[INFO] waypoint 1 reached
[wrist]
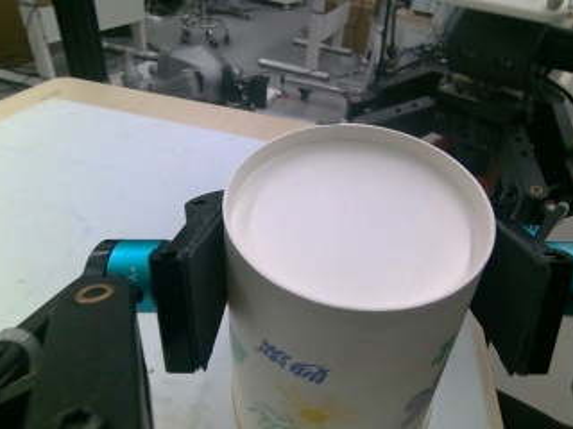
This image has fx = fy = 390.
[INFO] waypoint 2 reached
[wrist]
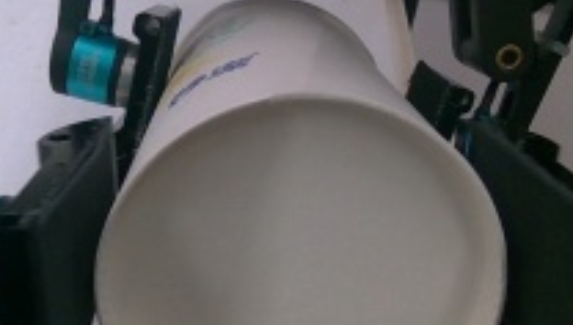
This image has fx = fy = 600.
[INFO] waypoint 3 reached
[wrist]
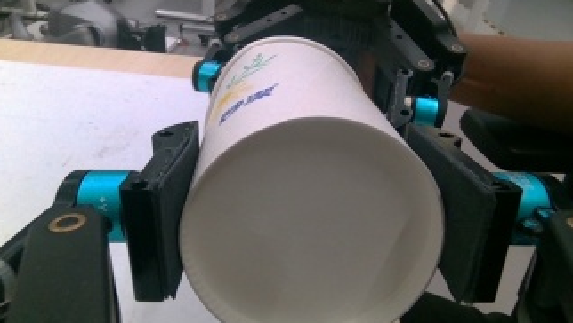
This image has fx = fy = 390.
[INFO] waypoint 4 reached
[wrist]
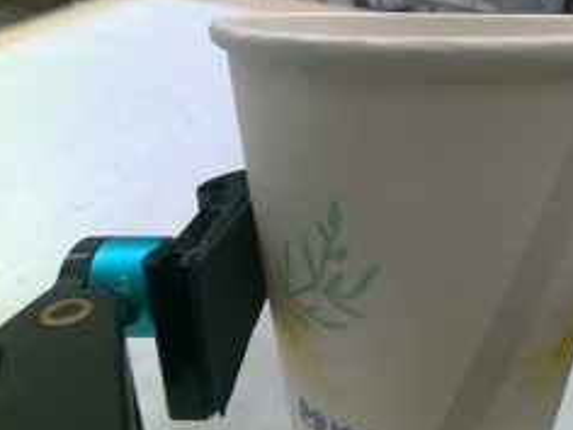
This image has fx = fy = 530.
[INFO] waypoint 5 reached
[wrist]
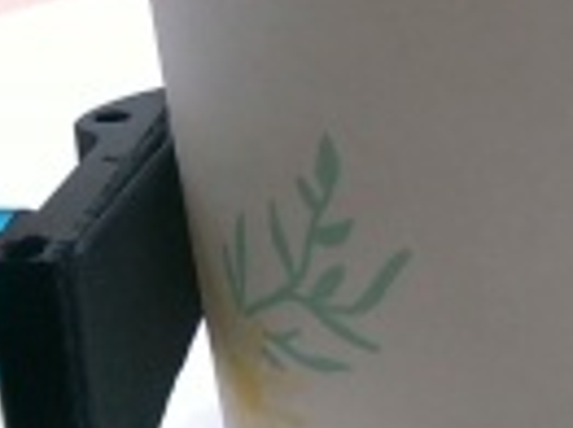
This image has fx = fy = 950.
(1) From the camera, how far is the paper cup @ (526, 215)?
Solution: I'd estimate 63 millimeters.
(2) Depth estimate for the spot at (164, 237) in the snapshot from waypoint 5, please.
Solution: The spot at (164, 237) in the snapshot from waypoint 5 sits about 89 millimeters away.
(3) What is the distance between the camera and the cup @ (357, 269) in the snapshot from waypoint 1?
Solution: It's 77 millimeters away.
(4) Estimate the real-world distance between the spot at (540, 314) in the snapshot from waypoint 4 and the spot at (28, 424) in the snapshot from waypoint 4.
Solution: About 60 millimeters apart.
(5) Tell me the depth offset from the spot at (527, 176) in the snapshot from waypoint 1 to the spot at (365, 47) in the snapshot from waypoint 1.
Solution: By about 2915 millimeters.
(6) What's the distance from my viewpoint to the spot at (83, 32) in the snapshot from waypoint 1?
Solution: The spot at (83, 32) in the snapshot from waypoint 1 sits about 1155 millimeters away.
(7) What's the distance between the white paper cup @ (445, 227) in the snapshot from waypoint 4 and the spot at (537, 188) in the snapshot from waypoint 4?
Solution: roughly 12 millimeters
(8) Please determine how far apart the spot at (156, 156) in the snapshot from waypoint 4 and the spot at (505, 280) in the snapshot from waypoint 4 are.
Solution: About 278 millimeters apart.
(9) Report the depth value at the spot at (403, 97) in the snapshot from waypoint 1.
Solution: Roughly 222 millimeters from the viewpoint.
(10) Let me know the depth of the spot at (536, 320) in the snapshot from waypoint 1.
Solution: Roughly 74 millimeters from the viewpoint.
